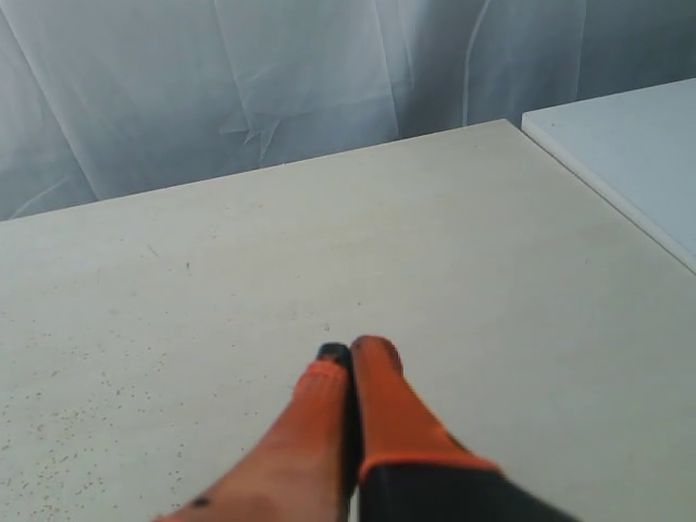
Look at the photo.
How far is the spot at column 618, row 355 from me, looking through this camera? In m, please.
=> Roughly 0.415 m from the viewpoint.
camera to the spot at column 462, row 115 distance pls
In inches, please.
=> Depth: 33.7 in.
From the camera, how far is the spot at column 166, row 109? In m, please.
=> Roughly 0.770 m from the viewpoint.
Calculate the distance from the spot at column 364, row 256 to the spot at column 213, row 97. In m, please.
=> About 0.380 m, straight-line.
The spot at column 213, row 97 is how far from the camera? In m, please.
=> The spot at column 213, row 97 sits about 0.773 m away.
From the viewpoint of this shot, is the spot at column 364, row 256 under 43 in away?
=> Yes
